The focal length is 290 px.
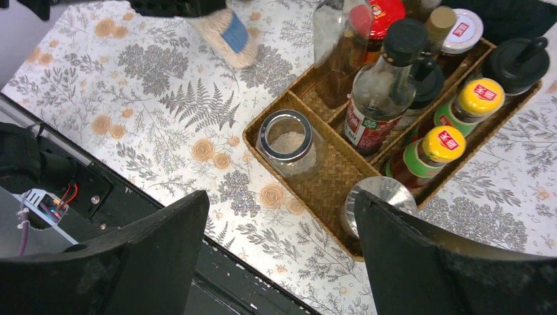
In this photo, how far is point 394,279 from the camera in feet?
0.317

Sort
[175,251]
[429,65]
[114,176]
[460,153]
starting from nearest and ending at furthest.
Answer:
[175,251] < [460,153] < [429,65] < [114,176]

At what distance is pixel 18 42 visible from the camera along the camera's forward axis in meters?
0.612

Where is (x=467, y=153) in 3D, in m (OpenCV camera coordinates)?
(0.258, -0.011, 0.389)

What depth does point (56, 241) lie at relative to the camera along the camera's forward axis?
0.487 metres

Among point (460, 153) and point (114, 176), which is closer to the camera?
point (460, 153)

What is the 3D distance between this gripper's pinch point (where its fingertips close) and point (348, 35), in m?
0.232

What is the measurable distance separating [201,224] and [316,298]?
33.0 centimetres

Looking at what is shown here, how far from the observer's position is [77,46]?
0.587 meters

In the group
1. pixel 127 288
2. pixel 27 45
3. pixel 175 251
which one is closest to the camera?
pixel 127 288

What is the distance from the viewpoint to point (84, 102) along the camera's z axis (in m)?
0.550

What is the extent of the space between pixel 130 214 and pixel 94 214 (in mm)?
67

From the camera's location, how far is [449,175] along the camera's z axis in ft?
1.209

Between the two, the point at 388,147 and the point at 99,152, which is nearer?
the point at 388,147

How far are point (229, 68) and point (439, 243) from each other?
503mm

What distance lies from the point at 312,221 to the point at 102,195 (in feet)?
1.188

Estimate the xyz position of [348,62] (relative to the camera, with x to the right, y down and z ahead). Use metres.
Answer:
(0.084, -0.124, 0.355)

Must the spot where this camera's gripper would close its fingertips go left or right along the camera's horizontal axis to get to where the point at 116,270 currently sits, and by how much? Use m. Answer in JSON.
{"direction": "left", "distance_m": 0.039}

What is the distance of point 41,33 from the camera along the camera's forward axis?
2.104 ft

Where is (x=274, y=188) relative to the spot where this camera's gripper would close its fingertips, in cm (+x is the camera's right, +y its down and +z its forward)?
(-0.9, 2.6, 30.7)

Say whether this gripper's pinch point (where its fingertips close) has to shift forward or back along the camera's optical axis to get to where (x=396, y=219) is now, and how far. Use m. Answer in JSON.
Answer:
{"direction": "back", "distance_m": 0.050}

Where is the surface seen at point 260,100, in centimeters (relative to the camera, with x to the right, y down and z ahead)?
(-3.6, -10.6, 49.7)

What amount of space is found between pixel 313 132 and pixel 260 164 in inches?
5.30

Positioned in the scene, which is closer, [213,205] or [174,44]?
[213,205]

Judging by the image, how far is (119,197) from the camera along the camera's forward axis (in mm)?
490

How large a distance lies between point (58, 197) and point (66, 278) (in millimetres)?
574

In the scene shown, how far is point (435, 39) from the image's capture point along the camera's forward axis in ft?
1.103
